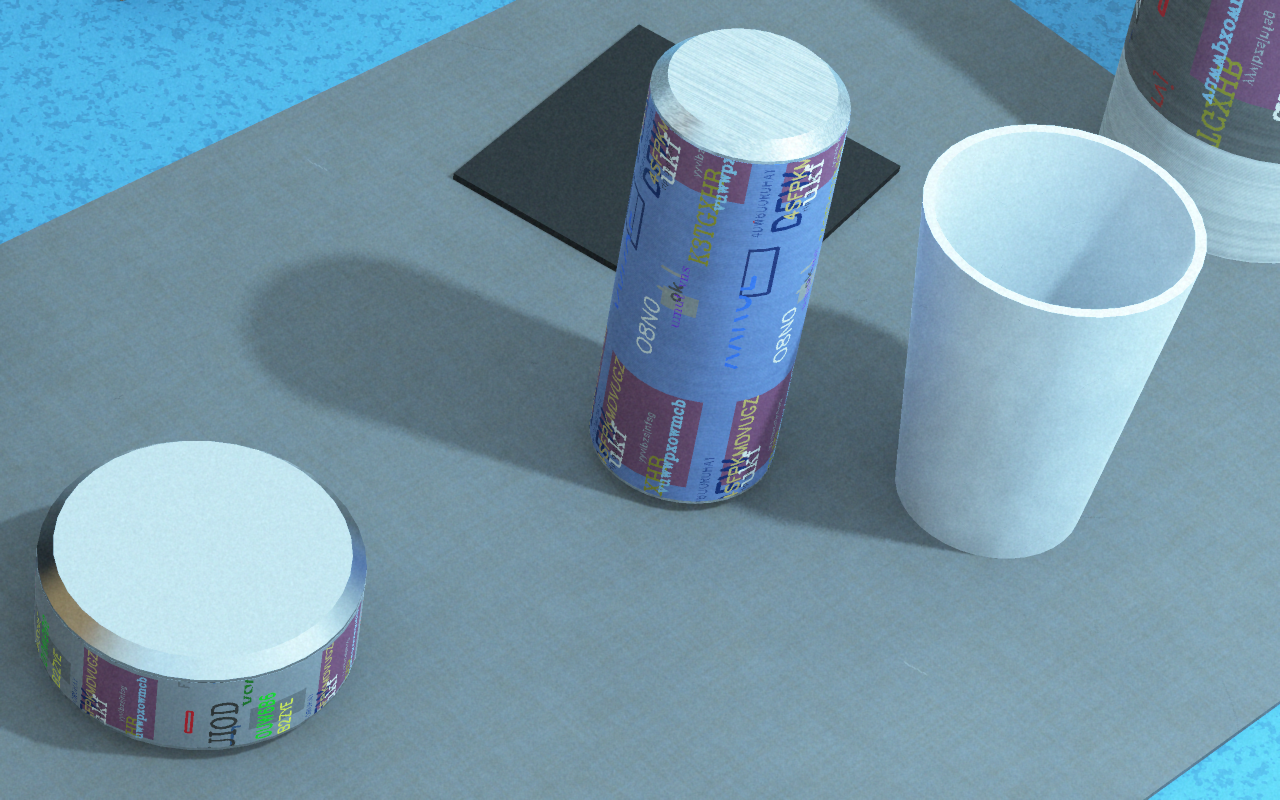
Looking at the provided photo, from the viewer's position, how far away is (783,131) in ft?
3.24

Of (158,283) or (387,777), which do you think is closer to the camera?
(387,777)

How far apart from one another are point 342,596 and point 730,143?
153 millimetres

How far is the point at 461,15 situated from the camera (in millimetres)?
1221

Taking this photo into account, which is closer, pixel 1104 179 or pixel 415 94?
pixel 1104 179

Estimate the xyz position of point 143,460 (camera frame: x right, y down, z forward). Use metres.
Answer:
(-0.131, 0.016, 1.010)

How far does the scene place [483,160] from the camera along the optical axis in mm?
1165

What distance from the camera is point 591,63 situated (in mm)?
1206

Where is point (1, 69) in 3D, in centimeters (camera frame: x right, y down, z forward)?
(-19.5, -10.1, 117.2)

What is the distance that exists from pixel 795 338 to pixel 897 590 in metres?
0.08

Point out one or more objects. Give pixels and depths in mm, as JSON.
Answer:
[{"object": "can", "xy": [198, 594], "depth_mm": 978}]

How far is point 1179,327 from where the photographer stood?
3.797 ft

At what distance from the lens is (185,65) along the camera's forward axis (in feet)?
3.89

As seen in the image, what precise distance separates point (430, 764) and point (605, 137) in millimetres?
260

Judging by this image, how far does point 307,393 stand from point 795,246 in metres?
0.16

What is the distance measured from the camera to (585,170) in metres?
1.17

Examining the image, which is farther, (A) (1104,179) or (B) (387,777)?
(A) (1104,179)

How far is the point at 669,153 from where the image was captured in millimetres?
993
